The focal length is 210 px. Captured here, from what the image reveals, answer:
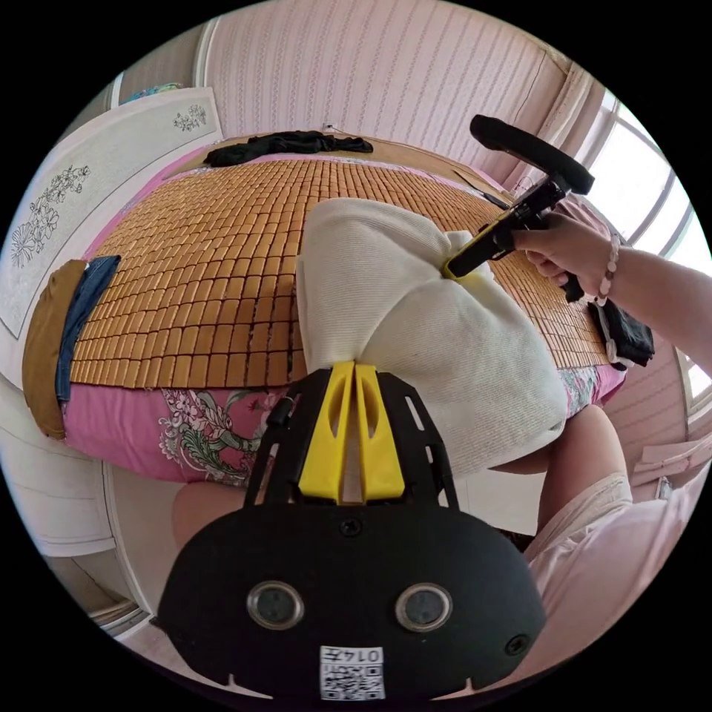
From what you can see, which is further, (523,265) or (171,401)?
(523,265)

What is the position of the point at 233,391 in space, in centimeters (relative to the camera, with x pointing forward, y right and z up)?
(19.4, -12.9, -3.0)

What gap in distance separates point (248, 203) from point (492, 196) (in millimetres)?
1116

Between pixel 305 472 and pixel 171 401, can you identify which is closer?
pixel 305 472

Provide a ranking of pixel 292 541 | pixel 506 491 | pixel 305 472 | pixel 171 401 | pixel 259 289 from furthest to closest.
pixel 506 491 → pixel 259 289 → pixel 171 401 → pixel 305 472 → pixel 292 541

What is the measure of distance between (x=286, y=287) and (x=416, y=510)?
0.27 m

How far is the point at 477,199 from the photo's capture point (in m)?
0.62

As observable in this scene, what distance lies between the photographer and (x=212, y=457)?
6.65 inches

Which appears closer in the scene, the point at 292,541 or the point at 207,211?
the point at 292,541

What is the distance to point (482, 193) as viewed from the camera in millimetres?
710

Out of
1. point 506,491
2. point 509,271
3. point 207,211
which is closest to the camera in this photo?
point 207,211

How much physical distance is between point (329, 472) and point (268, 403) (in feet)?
0.50

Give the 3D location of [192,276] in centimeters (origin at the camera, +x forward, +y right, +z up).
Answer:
(23.5, -24.6, 12.9)

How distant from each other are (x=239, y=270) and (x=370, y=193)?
401 millimetres

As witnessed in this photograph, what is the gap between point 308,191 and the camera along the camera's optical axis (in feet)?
1.25

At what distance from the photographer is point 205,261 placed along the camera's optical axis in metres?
0.25

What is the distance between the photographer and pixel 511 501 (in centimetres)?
68.9

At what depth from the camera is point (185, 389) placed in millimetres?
181

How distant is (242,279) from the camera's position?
24.6 cm

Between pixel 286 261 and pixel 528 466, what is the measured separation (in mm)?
690

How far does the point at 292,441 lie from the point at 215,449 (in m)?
0.16

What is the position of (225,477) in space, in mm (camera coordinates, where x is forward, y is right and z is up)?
(171, -138, -118)

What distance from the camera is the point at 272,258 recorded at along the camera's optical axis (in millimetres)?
268
